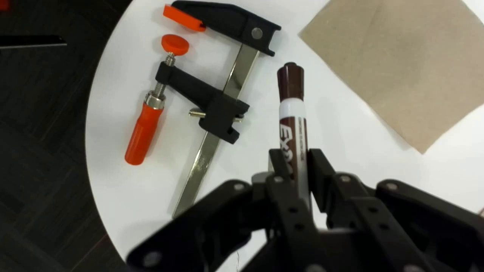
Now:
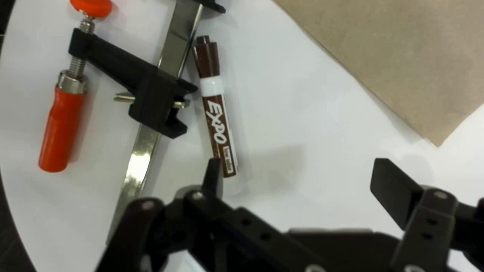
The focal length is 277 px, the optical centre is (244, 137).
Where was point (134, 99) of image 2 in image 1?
[203, 114]
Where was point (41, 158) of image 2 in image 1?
[127, 154]
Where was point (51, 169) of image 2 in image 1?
[134, 162]
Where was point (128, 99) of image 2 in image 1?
[199, 114]
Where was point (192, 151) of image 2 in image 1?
[241, 152]
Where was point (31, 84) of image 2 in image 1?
[118, 98]
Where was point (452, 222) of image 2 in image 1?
on the gripper
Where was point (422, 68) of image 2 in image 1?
[414, 98]
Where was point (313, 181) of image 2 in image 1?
hidden
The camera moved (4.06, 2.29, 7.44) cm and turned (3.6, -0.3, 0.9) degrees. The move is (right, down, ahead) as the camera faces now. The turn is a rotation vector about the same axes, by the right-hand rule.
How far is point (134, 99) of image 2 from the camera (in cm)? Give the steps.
Match in image 1: (203, 114)
Lens distortion: small
With the camera's turn undone = (203, 114) rotated by (-3.6, 0.3, -0.9) degrees = (204, 132)
Disparity in x = 204 − 134 = 70 px
Pixels from centre = 204 − 244 = -40 px
Depth = (focal length × move right − pixels from centre × move ahead) ÷ disparity = (277 × 4.06 − (-40) × 7.44) ÷ 70 = (1124.62 − (-297.6)) ÷ 70 = 1422.22 ÷ 70 = 20.3 cm
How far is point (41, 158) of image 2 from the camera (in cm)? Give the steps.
Match in image 1: (127, 154)
Lens distortion: small
With the camera's turn undone = (127, 154) rotated by (-3.6, 0.3, -0.9) degrees = (128, 173)
Disparity in x = 128 − 41 = 87 px
Pixels from centre = 128 − 244 = -116 px
Depth = (focal length × move right − pixels from centre × move ahead) ÷ disparity = (277 × 4.06 − (-116) × 7.44) ÷ 87 = (1124.62 − (-863.04)) ÷ 87 = 1987.66 ÷ 87 = 22.8 cm
